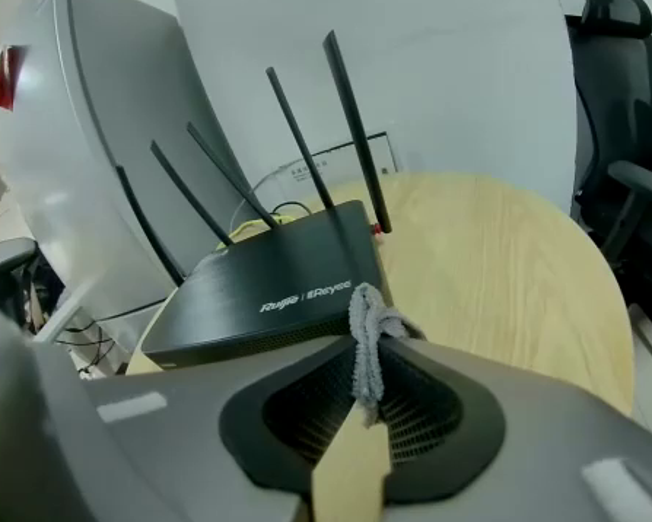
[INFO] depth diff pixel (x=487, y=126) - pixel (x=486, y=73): 68 mm
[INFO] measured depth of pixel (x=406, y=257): 204 mm
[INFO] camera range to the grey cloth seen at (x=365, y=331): 108 mm
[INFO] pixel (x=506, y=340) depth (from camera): 104 mm
